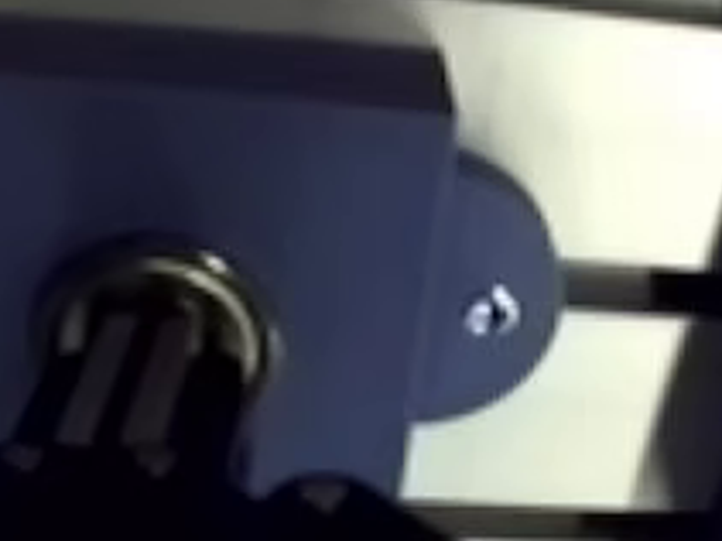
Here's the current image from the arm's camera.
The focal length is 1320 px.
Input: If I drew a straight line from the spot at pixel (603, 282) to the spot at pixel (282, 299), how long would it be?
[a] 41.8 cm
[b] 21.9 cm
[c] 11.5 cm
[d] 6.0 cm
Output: [d]
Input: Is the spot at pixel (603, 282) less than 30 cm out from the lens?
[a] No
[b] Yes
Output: [b]
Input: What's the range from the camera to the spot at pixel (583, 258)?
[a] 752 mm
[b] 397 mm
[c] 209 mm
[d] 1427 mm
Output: [c]
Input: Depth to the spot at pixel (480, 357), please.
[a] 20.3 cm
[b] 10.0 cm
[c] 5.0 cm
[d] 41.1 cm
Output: [a]
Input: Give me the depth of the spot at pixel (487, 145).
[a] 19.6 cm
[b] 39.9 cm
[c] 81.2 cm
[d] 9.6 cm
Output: [a]
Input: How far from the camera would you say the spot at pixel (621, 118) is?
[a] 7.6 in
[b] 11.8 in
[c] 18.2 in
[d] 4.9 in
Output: [a]
